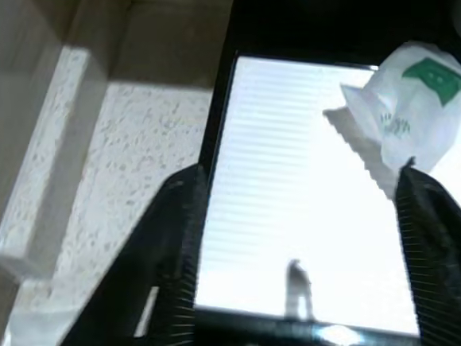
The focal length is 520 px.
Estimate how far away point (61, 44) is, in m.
0.318
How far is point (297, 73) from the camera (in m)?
0.284
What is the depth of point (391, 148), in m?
0.240
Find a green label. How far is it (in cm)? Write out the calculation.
Location: (433, 72)
Edge pixels: (415, 64), (456, 93)
Size in the image = sqrt((456 - 415)**2 + (93 - 64)**2) = 50 px
Real size ~ 2.6 cm
Depth = focal length * real size / size in the image = 520 * 2.6 / 50 = 27.0 cm
